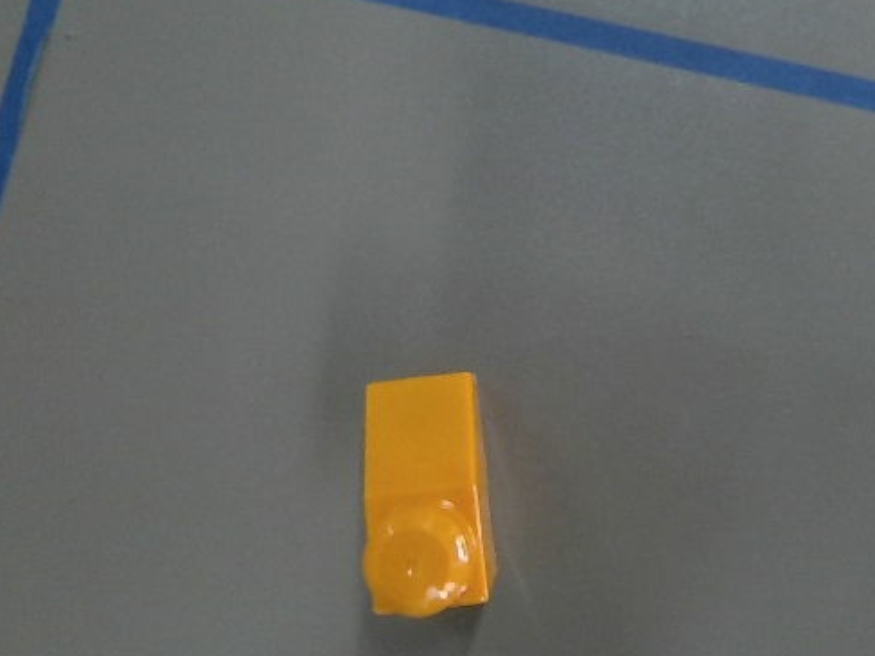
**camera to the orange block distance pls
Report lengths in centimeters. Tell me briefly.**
Its depth is about 20.4 cm.

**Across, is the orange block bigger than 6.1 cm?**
no

